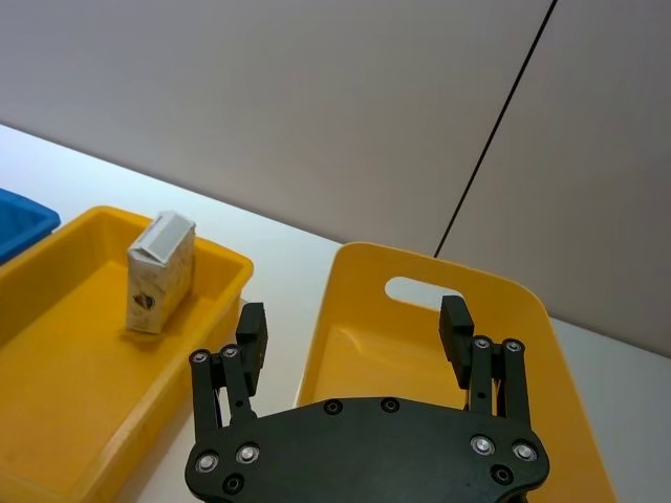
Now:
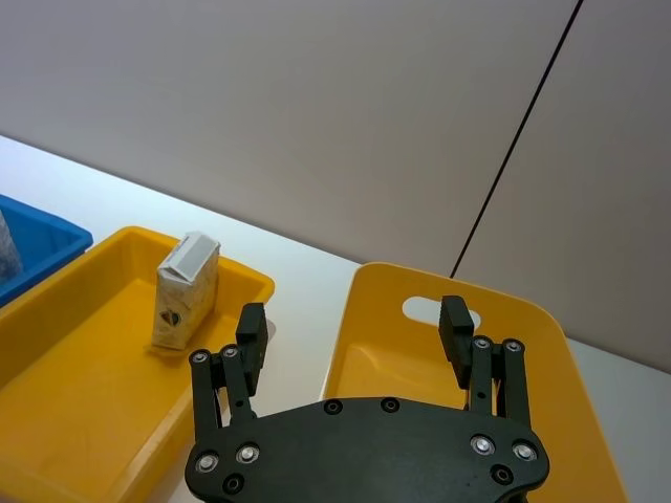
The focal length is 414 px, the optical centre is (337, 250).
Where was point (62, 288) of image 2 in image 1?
[26, 271]
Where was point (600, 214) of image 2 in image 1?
[584, 192]
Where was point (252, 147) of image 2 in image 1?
[229, 123]
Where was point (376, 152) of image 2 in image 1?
[359, 128]
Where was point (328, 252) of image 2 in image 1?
[310, 232]
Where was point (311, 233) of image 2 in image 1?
[293, 213]
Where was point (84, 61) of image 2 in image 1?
[45, 28]
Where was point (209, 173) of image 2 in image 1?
[185, 151]
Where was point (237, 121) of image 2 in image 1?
[213, 95]
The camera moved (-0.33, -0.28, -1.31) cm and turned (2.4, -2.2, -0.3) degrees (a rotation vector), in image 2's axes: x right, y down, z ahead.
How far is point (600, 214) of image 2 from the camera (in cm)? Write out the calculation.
Same point in image 1: (584, 192)
Lens distortion: small
With the camera's turn undone = (584, 192) rotated by (-2.4, 2.2, 0.3) degrees = (605, 210)
Parallax in x = 605 - 600 = 5 px, too small to triangulate
Estimated depth ~ 46.4 cm
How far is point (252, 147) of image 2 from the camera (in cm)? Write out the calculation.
Same point in image 1: (229, 123)
Lens distortion: small
With the camera's turn undone = (229, 123) rotated by (-2.4, 2.2, 0.3) degrees = (248, 142)
Parallax in y = 142 - 147 = -5 px, too small to triangulate
Estimated depth ~ 55.2 cm
